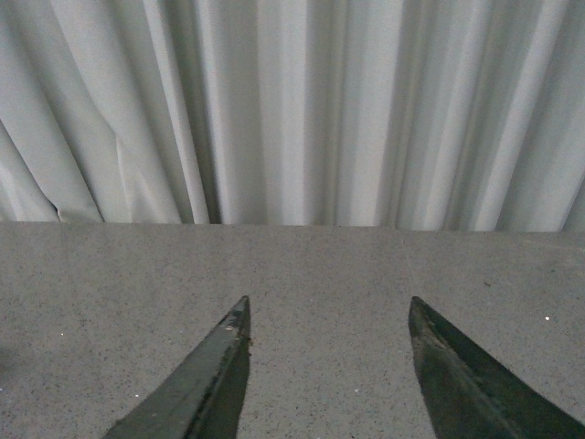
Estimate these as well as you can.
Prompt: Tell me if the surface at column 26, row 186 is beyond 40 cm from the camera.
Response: yes

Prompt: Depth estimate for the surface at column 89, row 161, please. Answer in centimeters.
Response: Approximately 65.2 cm.

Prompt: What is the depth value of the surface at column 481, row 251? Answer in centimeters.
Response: Roughly 61.3 cm from the viewpoint.

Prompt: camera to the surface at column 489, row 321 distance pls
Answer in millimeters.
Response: 473 mm from the camera.

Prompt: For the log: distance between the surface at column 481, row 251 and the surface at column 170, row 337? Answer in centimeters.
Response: Roughly 50.7 cm.

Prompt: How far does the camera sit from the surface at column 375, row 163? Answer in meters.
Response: The depth is 0.626 m.

